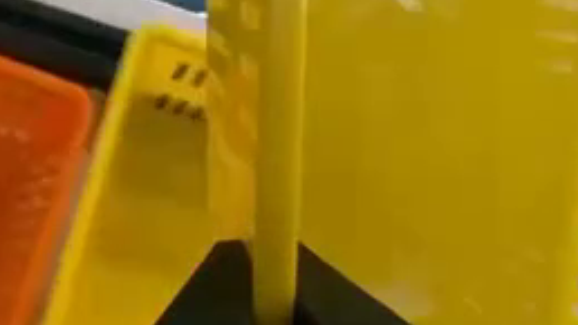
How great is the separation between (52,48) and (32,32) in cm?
1.0

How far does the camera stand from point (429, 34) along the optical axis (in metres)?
0.190

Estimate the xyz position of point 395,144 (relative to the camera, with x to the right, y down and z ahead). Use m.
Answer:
(0.027, -0.005, 0.193)

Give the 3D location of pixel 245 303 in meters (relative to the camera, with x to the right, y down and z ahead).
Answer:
(-0.005, 0.016, 0.082)

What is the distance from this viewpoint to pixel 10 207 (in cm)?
25.6

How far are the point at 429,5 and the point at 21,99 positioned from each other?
0.468 feet

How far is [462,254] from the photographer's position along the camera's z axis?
205mm

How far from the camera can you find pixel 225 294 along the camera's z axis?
84 millimetres

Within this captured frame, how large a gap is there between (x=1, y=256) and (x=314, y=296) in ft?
0.646

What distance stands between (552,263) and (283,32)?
0.531 feet

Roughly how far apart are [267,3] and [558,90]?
0.481 feet

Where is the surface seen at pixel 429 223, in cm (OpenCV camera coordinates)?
(3.6, 1.6, 20.0)

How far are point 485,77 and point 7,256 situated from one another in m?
0.168

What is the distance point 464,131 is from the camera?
0.199m

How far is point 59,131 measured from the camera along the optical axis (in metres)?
0.253

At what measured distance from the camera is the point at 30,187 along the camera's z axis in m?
0.257

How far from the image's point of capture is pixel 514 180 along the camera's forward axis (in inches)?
8.12

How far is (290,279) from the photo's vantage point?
8.5cm
